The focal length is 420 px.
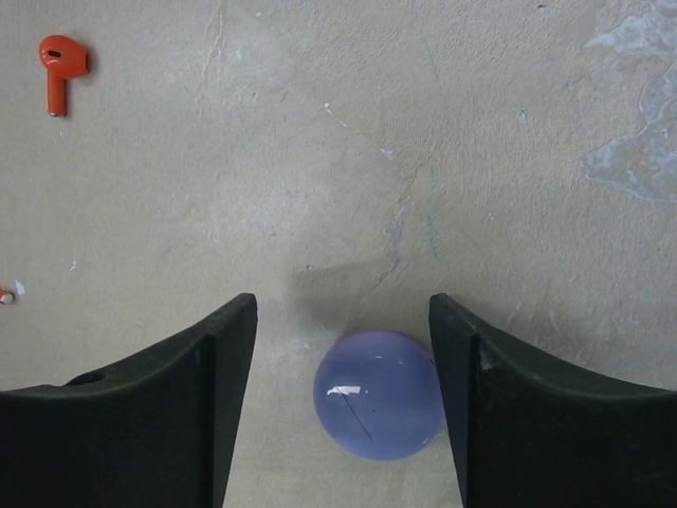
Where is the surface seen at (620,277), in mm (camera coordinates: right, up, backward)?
(92, -6, -138)

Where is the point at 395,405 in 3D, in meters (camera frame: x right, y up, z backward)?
(0.017, -0.051, -0.143)

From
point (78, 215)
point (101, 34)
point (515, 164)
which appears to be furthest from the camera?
point (78, 215)

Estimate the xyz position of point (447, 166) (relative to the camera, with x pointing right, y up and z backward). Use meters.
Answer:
(0.035, 0.032, -0.144)

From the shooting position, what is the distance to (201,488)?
0.309ft

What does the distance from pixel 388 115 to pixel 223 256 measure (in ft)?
0.283

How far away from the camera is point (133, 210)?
0.178 m

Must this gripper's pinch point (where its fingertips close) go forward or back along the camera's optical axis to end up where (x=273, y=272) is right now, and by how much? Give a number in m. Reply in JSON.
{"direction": "forward", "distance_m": 0.018}

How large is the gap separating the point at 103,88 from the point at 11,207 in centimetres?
7.8

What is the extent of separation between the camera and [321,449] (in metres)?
0.180

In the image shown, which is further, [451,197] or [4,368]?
[4,368]

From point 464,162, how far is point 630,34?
60mm

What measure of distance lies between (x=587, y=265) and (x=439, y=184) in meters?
0.057

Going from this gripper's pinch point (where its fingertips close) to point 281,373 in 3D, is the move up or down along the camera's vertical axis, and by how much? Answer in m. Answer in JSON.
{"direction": "down", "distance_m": 0.032}

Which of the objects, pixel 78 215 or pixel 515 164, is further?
pixel 78 215

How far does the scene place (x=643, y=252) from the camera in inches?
5.29

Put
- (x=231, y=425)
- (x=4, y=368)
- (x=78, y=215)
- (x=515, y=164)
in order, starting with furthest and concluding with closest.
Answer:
1. (x=4, y=368)
2. (x=78, y=215)
3. (x=515, y=164)
4. (x=231, y=425)

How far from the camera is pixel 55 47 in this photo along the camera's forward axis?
0.159 metres

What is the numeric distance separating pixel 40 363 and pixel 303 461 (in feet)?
0.475

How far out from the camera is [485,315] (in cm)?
15.1

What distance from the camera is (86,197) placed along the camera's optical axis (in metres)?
0.183

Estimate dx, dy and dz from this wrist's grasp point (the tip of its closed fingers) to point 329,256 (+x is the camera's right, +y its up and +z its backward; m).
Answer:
(-0.005, 0.017, -0.011)

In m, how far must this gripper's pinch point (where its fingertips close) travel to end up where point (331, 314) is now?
0.018

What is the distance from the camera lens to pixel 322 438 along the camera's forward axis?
0.586 feet

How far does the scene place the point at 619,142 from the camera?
0.130m

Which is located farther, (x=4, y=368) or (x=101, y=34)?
(x=4, y=368)

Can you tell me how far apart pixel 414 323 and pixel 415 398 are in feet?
0.092
